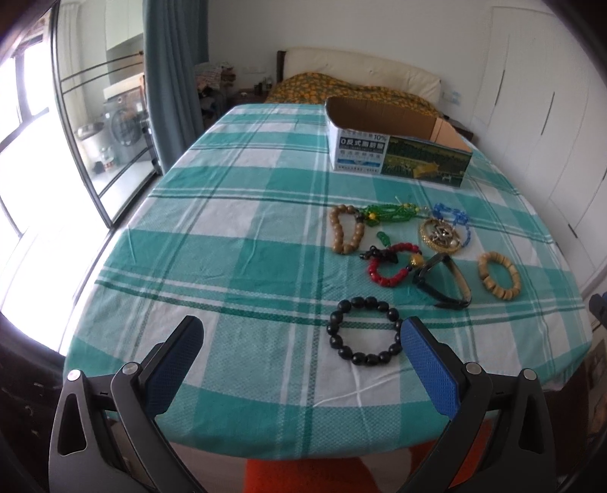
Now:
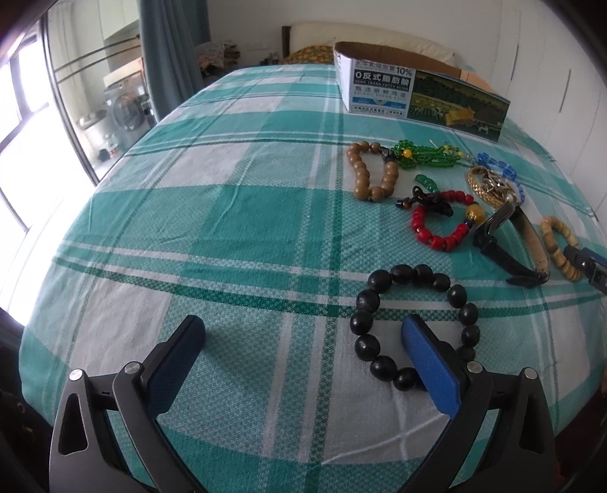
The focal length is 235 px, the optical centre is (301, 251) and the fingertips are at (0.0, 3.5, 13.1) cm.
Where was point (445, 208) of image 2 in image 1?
[393, 258]
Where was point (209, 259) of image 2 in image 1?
[242, 292]
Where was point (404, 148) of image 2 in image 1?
[370, 211]
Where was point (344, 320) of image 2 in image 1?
[323, 327]
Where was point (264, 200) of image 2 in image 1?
[274, 252]
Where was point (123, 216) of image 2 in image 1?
[166, 254]
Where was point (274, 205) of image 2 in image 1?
[281, 257]
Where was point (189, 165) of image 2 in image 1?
[214, 217]
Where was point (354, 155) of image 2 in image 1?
[334, 218]
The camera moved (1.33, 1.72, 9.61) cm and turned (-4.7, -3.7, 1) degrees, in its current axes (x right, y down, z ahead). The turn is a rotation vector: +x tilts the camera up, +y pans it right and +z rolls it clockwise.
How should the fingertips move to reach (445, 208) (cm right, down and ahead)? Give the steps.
Match in image 1: (393, 258)
Lens distortion: too large to triangulate
Depth ≈ 14.6 cm
Right of the camera ≈ 10.6 cm
Down from the camera ≈ -3.2 cm
Offset = (right, down, depth) - fingertips = (10.6, -3.2, 14.6) - (0.0, 3.5, 13.1) = (10.6, -6.7, 1.5) cm
Between the fingers? no
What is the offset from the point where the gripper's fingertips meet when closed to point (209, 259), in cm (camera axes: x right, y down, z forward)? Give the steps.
Match in image 1: (242, 292)
Lens distortion: small
Corrected for the turn = (242, 292) rotated by (4.7, 3.7, -1) degrees = (259, 273)
Parallax in x = 259 - 209 = 50 px
Pixels from centre = 259 - 301 = -42 px
Depth = (focal length × move right - pixels from centre × move ahead) / parallax = (235 × 1.33 - (-42) × 9.61) / 50 = (312.55 - (-403.62)) / 50 = 716.17 / 50 = 14.3 cm
Right of the camera ≈ -5.9 cm
Down from the camera ≈ 0.6 cm
Offset = (right, down, depth) - fingertips = (-5.9, 0.6, 14.3) - (0.0, 3.5, 13.1) = (-5.9, -2.9, 1.2) cm
Between the fingers? no
